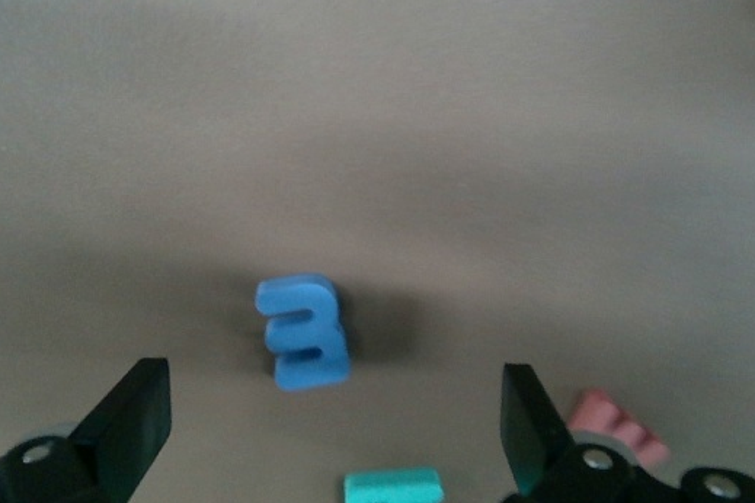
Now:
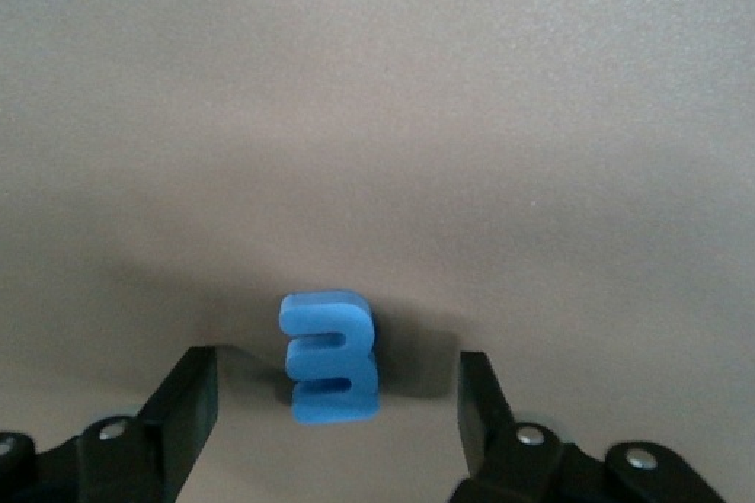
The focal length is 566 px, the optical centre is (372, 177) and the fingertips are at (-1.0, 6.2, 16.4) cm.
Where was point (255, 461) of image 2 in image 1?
[244, 420]
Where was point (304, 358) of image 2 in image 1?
[281, 333]
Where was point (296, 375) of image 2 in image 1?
[274, 349]
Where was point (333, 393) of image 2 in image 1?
[308, 361]
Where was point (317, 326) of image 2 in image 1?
[290, 303]
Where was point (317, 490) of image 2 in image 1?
[302, 444]
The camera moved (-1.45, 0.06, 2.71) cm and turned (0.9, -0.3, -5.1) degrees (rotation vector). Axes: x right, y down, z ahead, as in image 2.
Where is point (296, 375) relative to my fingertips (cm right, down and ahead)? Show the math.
In image 1: (274, 349)
Lens distortion: small
With the camera's turn undone = (274, 349) rotated by (-0.9, 0.3, 5.1) degrees = (261, 349)
Parallax in x = 261 − 296 = -35 px
Pixels from centre = 261 − 372 = -111 px
Depth = (focal length × move right − pixels from centre × move ahead) ÷ parallax = (566 × (-1.45) − (-111) × 2.71) ÷ (-35) = (-820.7 − (-300.81)) ÷ (-35) = -519.89 ÷ (-35) = 14.9 cm
Right of the camera = (x − centre x) × depth ÷ focal length = (296 − 372) × 14.9 ÷ 566 = -2.0 cm
Down from the camera = (y − centre y) × depth ÷ focal length = (375 − 177) × 14.9 ÷ 566 = 5.2 cm
Offset = (right, down, depth) − fingertips = (-2.0, 5.2, 14.9) − (-1.0, 6.2, 16.4) = (-1.0, -1.0, -1.5) cm
Between the fingers? maybe
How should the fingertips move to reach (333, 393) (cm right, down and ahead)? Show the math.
In image 1: (308, 361)
Lens distortion: small
With the camera's turn undone = (308, 361) rotated by (-0.9, 0.3, 5.1) degrees = (294, 364)
Parallax in x = 294 − 333 = -39 px
Pixels from centre = 294 − 372 = -78 px
Depth = (focal length × move right − pixels from centre × move ahead) ÷ parallax = (566 × (-1.45) − (-78) × 2.71) ÷ (-39) = (-820.7 − (-211.38)) ÷ (-39) = -609.32 ÷ (-39) = 15.6 cm
Right of the camera = (x − centre x) × depth ÷ focal length = (333 − 372) × 15.6 ÷ 566 = -1.1 cm
Down from the camera = (y − centre y) × depth ÷ focal length = (393 − 177) × 15.6 ÷ 566 = 6.0 cm
Offset = (right, down, depth) − fingertips = (-1.1, 6.0, 15.6) − (-1.0, 6.2, 16.4) = (-0.1, -0.2, -0.8) cm
Between the fingers? yes
